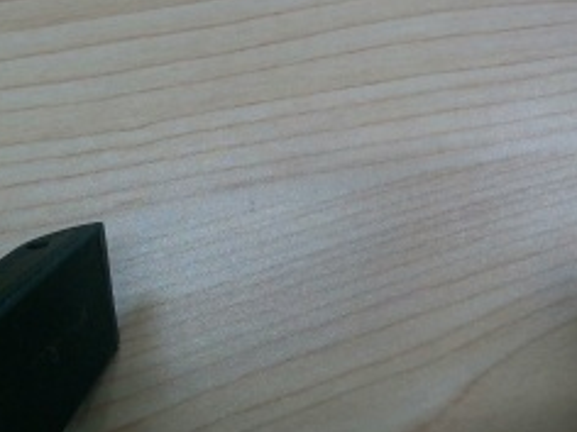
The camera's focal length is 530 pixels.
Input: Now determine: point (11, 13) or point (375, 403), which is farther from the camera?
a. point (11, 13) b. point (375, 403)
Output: a.
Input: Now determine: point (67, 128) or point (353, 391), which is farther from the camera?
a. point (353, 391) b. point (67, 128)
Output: b.
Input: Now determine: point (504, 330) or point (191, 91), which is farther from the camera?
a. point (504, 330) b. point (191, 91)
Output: b.
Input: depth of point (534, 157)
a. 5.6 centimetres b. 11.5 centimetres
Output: b.
